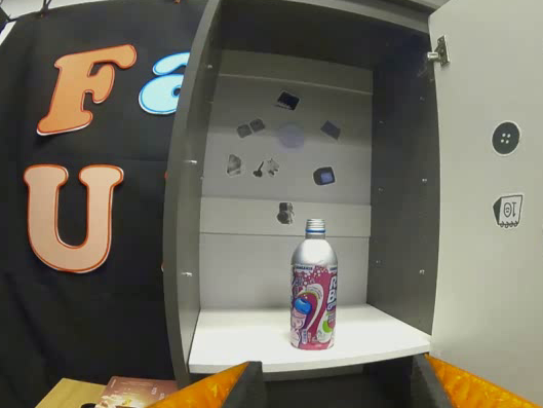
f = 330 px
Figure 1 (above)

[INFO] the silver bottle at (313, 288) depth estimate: 43.4 cm
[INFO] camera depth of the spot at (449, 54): 40.7 cm
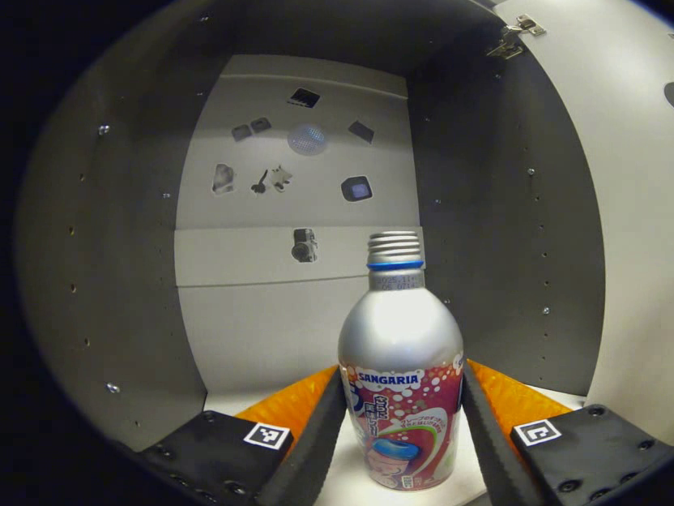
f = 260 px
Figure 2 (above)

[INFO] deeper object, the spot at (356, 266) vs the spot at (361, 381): the spot at (356, 266)
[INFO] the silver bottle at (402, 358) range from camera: 9.6 cm
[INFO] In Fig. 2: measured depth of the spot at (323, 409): 9.6 cm
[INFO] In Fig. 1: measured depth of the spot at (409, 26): 46.0 cm
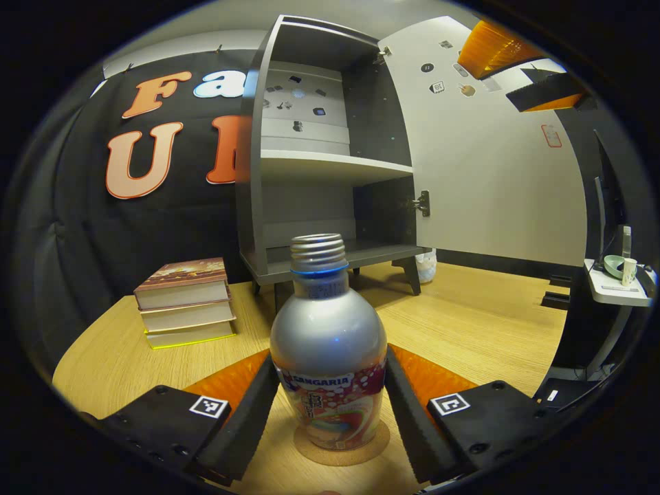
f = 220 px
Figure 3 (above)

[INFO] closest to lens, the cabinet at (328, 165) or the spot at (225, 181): the cabinet at (328, 165)
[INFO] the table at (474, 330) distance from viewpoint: 32.2 cm
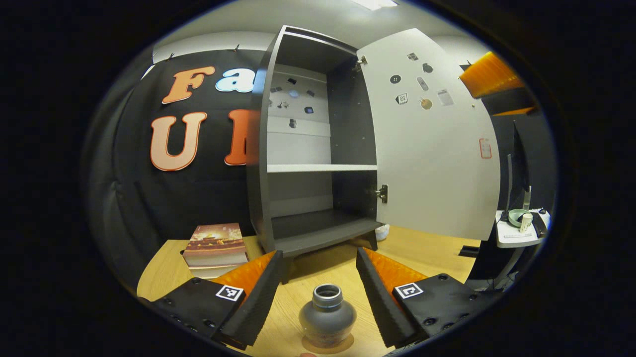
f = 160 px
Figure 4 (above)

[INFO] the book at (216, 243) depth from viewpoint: 35.3 cm
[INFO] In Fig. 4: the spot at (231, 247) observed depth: 34.3 cm
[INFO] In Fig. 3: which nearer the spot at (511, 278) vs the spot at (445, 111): the spot at (445, 111)
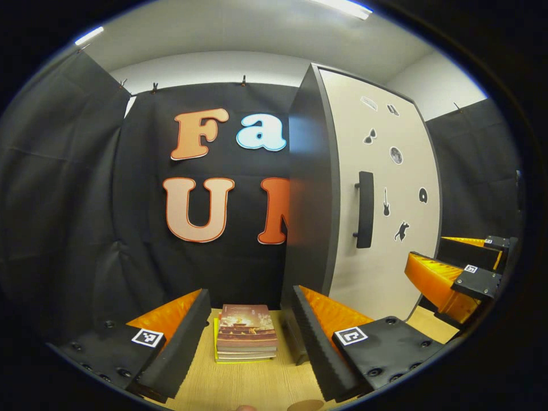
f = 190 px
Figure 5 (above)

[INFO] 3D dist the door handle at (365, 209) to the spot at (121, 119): 124.3 cm
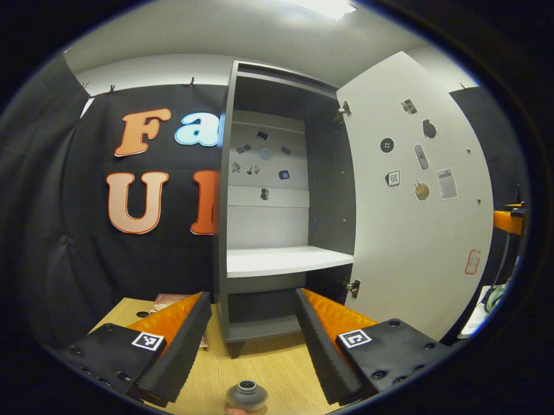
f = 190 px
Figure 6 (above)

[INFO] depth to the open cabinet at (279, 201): 71.7 cm
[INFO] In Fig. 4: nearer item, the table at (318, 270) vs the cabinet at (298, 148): the table
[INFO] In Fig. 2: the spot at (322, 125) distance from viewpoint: 37.2 cm
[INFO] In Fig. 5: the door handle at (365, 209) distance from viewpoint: 30.6 cm
